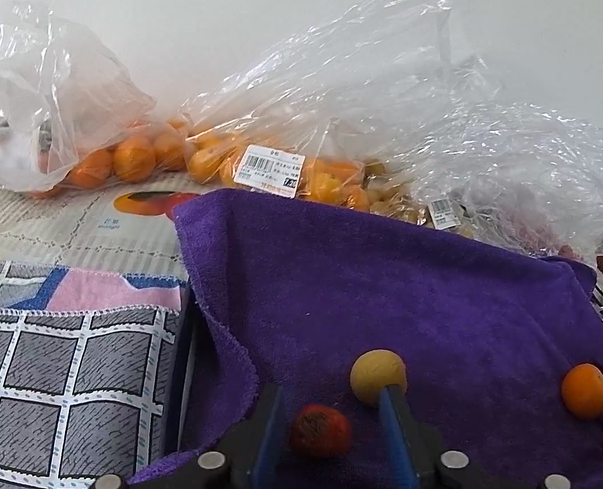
Q: Estimate, in the real 3D scene, the distance from pixel (132, 267) to pixel (89, 333). Tell me briefly.
A: ~2.2 in
Q: From the viewpoint of this shot, is pixel (597, 290) under 6.1 in away? Write 1 for yes and 0 for no.
A: 0
Q: Tell me the distance from the viewpoint to pixel (89, 333). Tell me briefly.
A: Maybe 5.9 in.
Q: Report the depth value at pixel (289, 257). Tell me briefly.
A: Close to 8.7 in.
Q: How much is the distance from pixel (557, 285) to pixel (82, 261)? Tell me briefly.
A: ~15.2 in
Q: Could you tell me how far apart pixel (597, 290) and pixel (395, 81) really are? Tell me briefly.
A: Close to 14.4 in.
